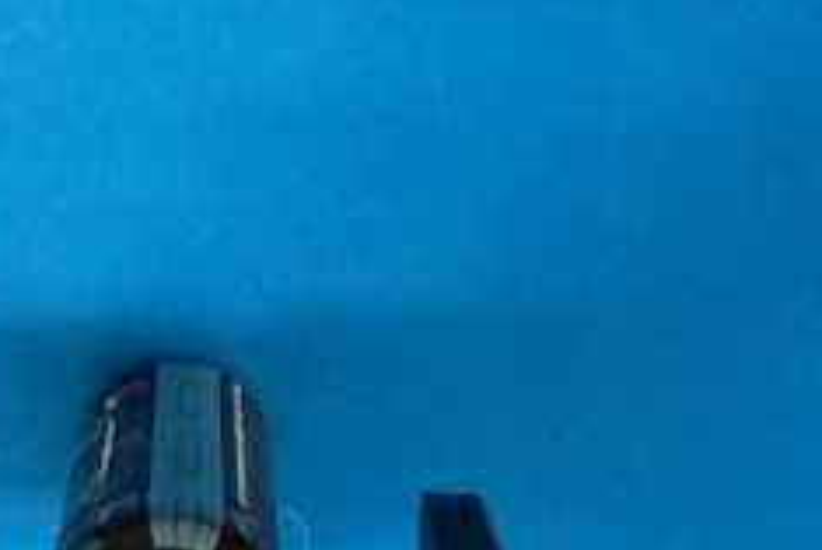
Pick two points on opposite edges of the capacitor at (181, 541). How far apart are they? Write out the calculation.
Real size ≈ 2.7 cm
Edge pixels: (57, 541), (278, 541)
Size in the image = 278 - 57 = 221 px
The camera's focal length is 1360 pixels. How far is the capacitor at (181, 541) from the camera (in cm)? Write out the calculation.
Distance from the camera = focal length · real size / size in the image = 1360 · 2.7 / 221 = 16.6 cm
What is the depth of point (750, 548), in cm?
21.9
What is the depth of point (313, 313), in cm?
20.7
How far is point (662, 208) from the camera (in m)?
0.205
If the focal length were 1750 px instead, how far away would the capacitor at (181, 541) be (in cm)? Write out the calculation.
Distance from the camera = focal length · real size / size in the image = 1750 · 2.7 / 221 = 21.4 cm
